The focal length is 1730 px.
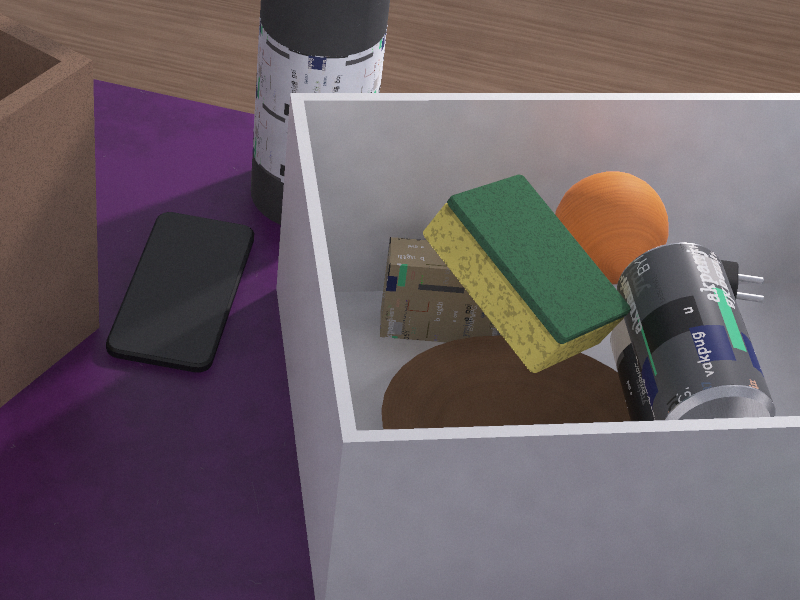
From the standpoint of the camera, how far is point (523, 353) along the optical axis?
39.16 inches

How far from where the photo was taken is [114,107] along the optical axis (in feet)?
4.441

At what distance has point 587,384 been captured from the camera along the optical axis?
3.777 feet

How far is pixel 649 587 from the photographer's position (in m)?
1.014

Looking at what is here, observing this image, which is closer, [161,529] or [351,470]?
[351,470]

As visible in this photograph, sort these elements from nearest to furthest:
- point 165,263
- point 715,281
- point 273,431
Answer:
point 715,281, point 273,431, point 165,263

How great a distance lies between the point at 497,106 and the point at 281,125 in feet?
0.557

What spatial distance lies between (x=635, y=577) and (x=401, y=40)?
5.620 feet

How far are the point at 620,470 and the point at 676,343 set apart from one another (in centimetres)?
8.9

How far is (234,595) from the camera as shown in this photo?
1.022 meters

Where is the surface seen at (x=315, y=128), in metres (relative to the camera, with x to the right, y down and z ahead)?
(-0.054, -0.111, 1.118)

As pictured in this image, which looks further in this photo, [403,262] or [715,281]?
[403,262]

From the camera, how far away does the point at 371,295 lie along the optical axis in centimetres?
122.1

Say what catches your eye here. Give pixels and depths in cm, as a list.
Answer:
- sponge [526,271]: 99.4 cm

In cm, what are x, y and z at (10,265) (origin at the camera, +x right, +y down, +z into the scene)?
(-23.6, -2.1, 104.9)

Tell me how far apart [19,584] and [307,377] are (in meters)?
0.207

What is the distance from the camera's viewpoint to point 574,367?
3.809 ft

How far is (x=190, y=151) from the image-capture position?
1323 millimetres
